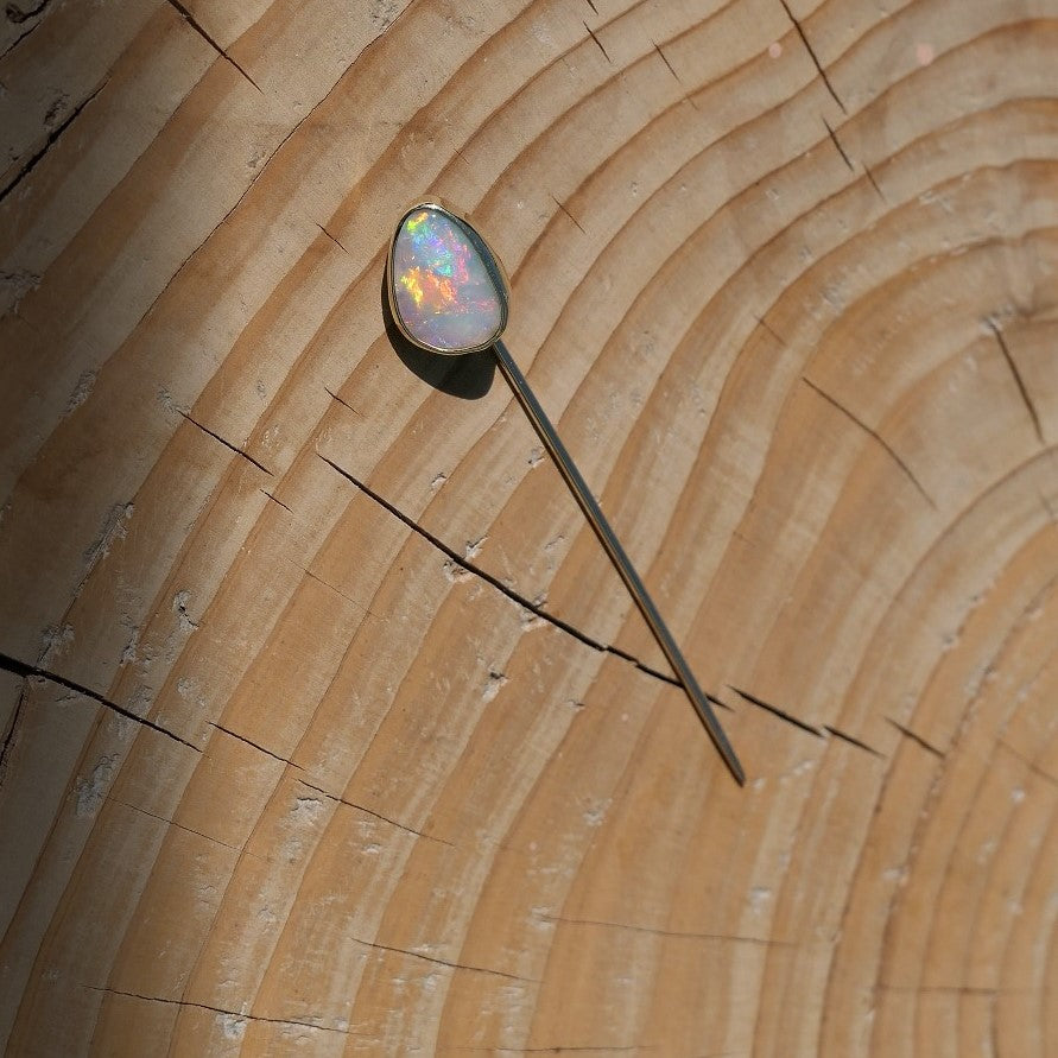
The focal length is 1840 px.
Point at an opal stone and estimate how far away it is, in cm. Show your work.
Location: (444, 284)
Edges: (413, 209), (472, 348)
Apparent size = √((472 − 413)² + (348 − 209)²) = 151 px
Real size ≈ 1.4 cm
Depth = focal length × real size / apparent size = 1840 × 1.4 / 151 = 17.1 cm
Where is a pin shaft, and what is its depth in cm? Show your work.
Location: (616, 553)
Edges: (495, 343), (745, 778)
Apparent size = √((745 − 495)² + (778 − 343)²) = 502 px
Real size ≈ 5.0 cm
Depth = focal length × real size / apparent size = 1840 × 5.0 / 502 = 18.3 cm
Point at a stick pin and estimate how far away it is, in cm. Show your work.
Location: (472, 321)
Edges: (405, 216), (742, 781)
Apparent size = √((742 − 405)² + (781 − 216)²) = 658 px
Real size ≈ 6.3 cm
Depth = focal length × real size / apparent size = 1840 × 6.3 / 658 = 17.6 cm
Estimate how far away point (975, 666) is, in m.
0.21
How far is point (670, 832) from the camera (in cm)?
19.0
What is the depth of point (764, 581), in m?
0.20
